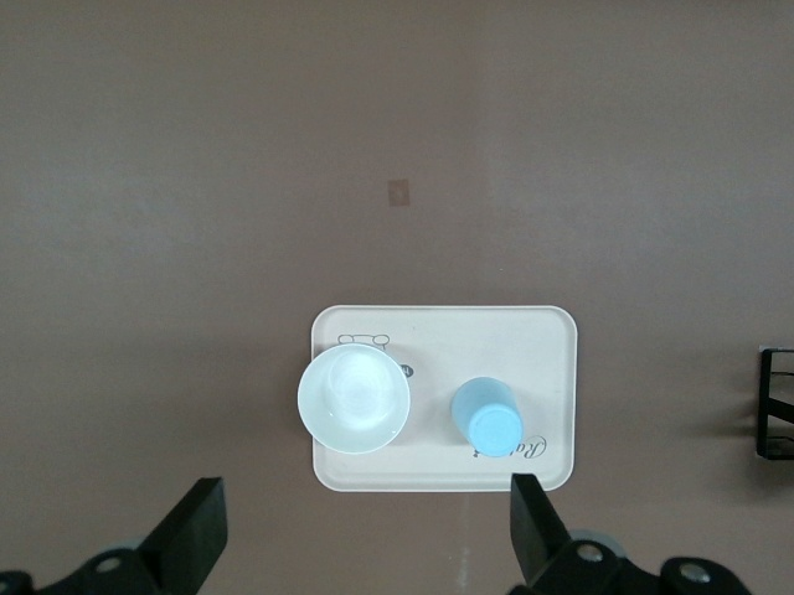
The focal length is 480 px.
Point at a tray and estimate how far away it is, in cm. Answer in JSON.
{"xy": [444, 346], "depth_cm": 56.1}
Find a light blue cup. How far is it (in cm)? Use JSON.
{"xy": [486, 415], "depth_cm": 48.0}
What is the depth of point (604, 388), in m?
0.566
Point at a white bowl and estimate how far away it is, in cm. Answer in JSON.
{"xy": [354, 393], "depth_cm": 54.8}
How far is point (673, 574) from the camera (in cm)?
9.6
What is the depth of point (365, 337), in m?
0.560
